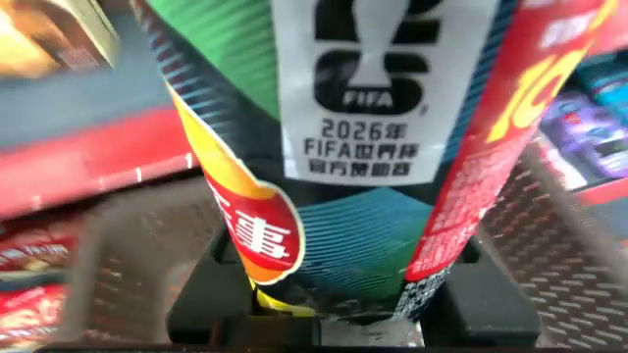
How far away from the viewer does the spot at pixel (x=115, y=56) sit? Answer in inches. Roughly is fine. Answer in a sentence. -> From the lens, the spot at pixel (x=115, y=56) is about 11 in away.
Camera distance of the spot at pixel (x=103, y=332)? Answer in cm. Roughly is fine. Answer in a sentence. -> The spot at pixel (x=103, y=332) sits 23 cm from the camera.
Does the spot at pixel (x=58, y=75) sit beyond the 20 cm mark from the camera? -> yes
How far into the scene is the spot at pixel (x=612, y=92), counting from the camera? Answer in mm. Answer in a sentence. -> The camera is separated from the spot at pixel (x=612, y=92) by 777 mm.
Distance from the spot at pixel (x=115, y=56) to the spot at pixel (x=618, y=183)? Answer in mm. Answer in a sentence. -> The Euclidean distance from the spot at pixel (x=618, y=183) to the spot at pixel (x=115, y=56) measures 904 mm.
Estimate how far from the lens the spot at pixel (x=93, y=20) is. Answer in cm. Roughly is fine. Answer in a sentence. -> Seen from the camera, the spot at pixel (x=93, y=20) lies at a depth of 26 cm.
